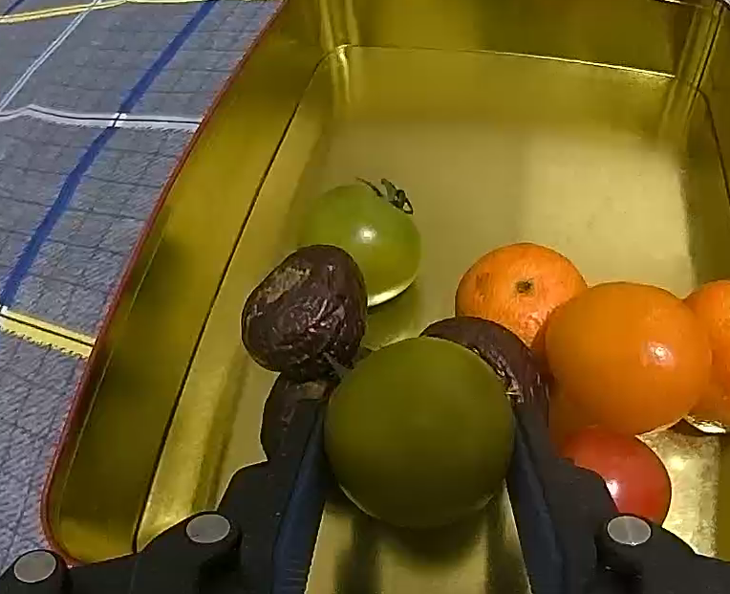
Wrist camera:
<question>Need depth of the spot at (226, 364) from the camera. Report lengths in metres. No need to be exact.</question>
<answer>0.18 metres</answer>
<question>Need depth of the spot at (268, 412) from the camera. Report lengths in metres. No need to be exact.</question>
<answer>0.15 metres</answer>
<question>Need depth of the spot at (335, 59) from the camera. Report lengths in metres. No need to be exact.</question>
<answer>0.25 metres</answer>
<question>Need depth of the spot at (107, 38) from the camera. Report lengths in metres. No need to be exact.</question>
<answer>0.30 metres</answer>
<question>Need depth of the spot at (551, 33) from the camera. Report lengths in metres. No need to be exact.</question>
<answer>0.22 metres</answer>
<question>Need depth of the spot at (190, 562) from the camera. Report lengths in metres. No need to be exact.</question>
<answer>0.07 metres</answer>
